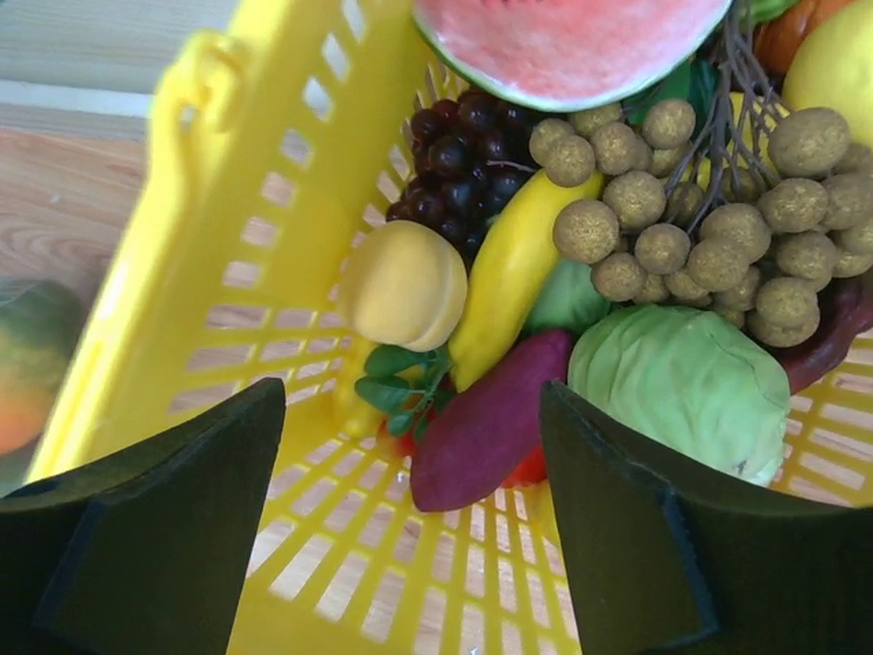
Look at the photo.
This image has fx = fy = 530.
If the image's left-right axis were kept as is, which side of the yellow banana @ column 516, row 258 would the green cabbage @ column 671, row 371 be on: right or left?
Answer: right
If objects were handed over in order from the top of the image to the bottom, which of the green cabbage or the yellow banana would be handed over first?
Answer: the yellow banana
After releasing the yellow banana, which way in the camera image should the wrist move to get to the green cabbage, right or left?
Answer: right
